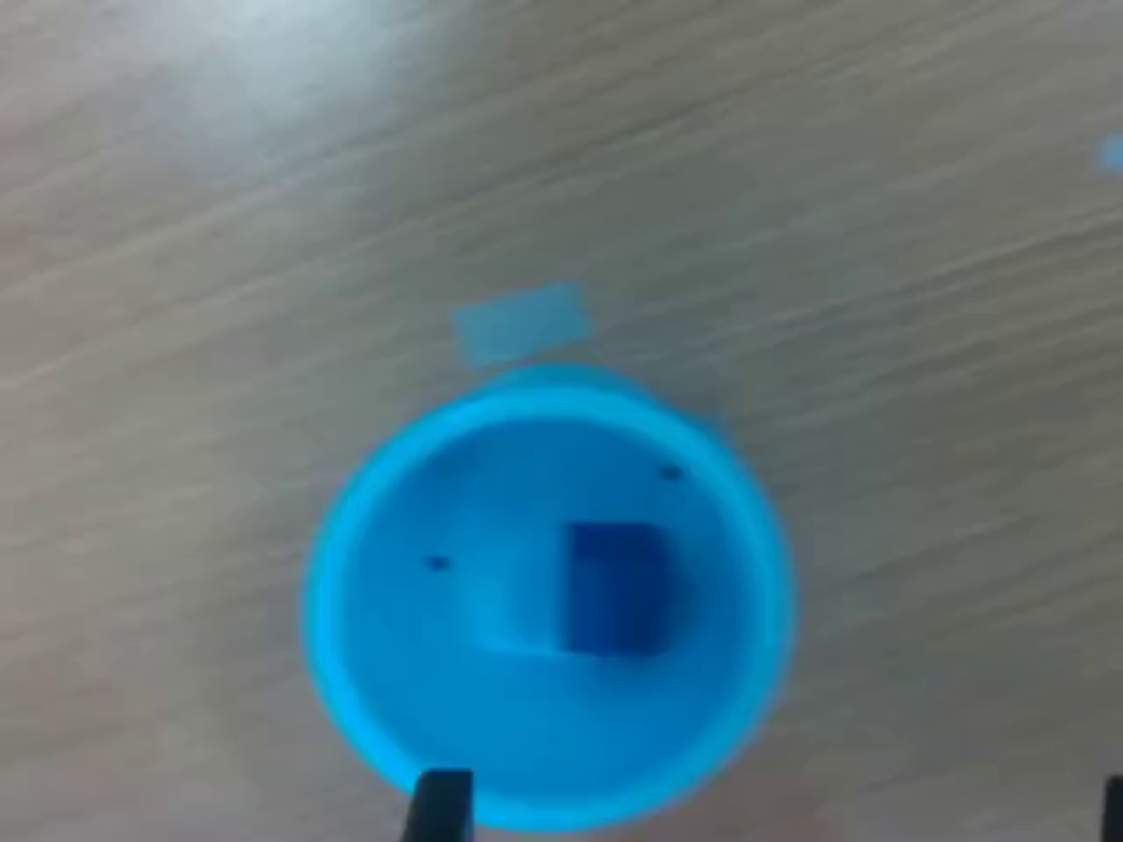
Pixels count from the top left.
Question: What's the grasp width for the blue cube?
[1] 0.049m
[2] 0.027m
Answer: 2

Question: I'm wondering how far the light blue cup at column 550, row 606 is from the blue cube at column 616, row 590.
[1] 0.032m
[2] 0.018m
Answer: 1

